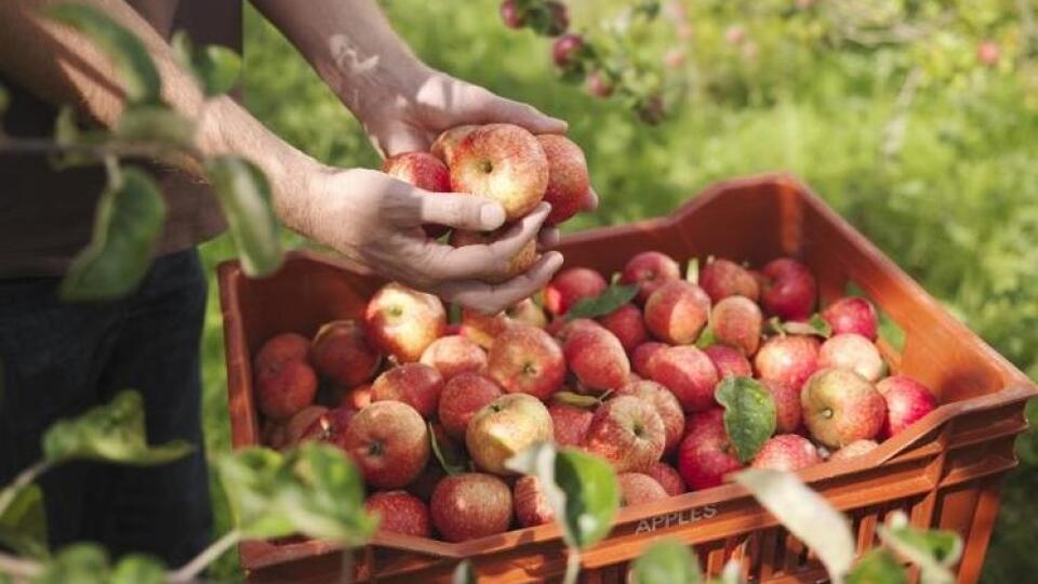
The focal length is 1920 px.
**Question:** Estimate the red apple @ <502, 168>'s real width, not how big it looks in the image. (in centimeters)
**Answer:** 7 centimeters

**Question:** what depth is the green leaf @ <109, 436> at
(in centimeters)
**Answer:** 93 centimeters

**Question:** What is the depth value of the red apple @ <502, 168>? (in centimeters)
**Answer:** 138 centimeters

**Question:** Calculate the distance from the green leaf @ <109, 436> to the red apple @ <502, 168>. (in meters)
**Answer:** 0.52 meters

